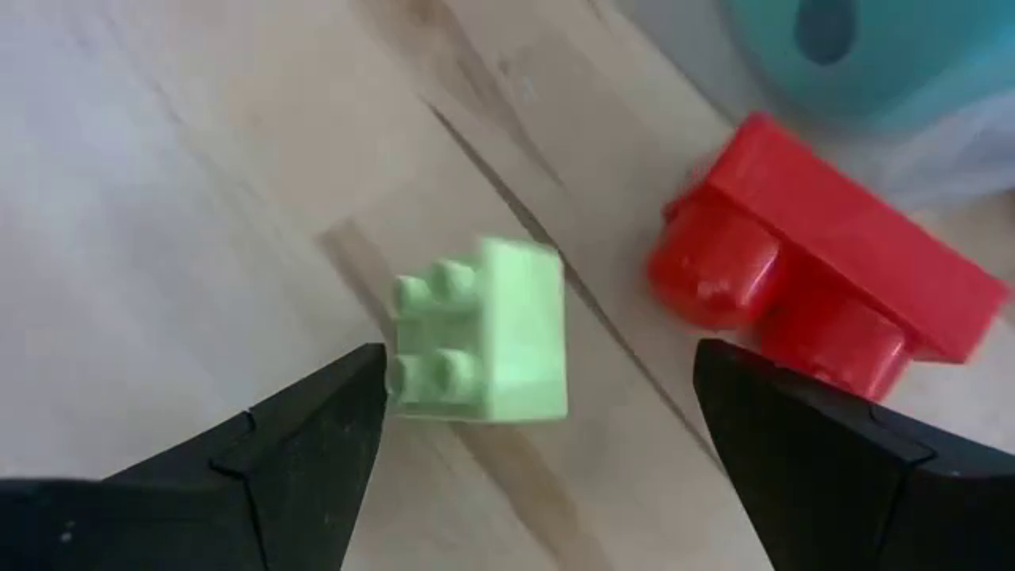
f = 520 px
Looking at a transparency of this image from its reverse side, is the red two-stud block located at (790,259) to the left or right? left
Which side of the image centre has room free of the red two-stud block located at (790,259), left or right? left
